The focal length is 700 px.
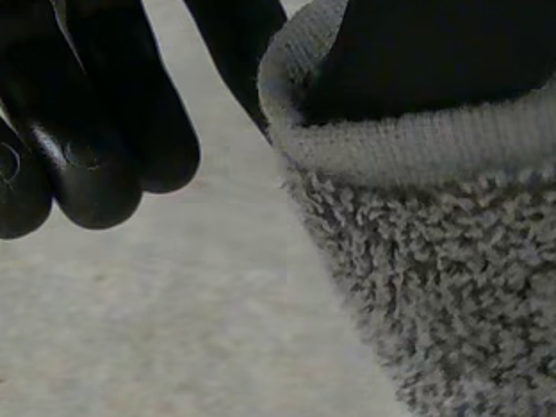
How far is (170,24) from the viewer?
0.683 metres

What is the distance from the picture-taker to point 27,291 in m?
0.584

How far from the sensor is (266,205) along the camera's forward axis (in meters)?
0.667

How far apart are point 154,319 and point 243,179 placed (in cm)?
15.8

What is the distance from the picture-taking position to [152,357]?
0.604m

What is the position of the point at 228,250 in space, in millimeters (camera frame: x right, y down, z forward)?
(-46, 39, 647)

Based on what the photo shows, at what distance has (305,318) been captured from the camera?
0.654 metres

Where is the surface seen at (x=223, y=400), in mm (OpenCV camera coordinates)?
(-48, 170, 615)

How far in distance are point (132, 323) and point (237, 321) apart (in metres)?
0.096

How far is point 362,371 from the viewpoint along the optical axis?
65.9 centimetres

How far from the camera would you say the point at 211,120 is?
672 mm

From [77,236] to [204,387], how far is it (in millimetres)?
176

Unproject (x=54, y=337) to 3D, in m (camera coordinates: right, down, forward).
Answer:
(-0.193, 0.112, 0.582)

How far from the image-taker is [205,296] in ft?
2.069

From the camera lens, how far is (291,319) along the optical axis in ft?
2.131
